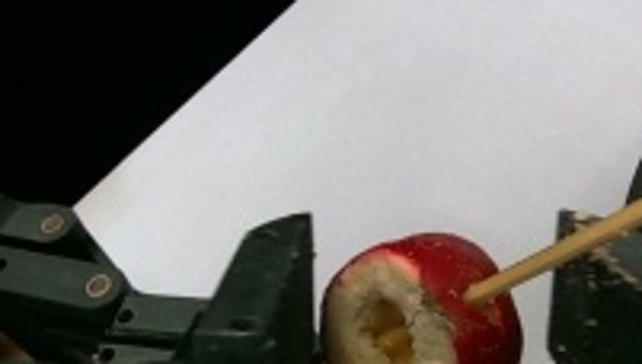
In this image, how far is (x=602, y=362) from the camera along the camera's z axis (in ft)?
0.278

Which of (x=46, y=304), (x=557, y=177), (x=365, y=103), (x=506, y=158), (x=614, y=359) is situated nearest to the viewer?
(x=614, y=359)

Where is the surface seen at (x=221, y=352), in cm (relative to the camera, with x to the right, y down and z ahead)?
(-1.1, 1.9, 7.6)

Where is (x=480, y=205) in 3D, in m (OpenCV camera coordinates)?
(0.056, 0.008, 0.237)

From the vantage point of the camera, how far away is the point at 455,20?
12.84 inches

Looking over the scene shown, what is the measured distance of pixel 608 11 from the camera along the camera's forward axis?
0.261 metres

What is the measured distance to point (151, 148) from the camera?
459 mm

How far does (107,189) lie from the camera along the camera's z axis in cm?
46.0

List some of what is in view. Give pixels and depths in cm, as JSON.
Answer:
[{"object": "red fruit slice", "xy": [426, 336], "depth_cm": 9.3}]

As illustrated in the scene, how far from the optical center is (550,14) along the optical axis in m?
0.282

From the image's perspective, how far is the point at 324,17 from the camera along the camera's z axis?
42.2 cm

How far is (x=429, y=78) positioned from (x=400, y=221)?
0.264 feet

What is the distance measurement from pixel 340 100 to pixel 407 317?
25.8 centimetres

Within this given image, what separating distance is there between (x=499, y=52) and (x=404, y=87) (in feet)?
0.158

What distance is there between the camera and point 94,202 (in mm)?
463

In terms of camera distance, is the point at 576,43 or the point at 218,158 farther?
the point at 218,158

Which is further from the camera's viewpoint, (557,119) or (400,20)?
(400,20)

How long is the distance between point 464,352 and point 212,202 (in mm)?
282
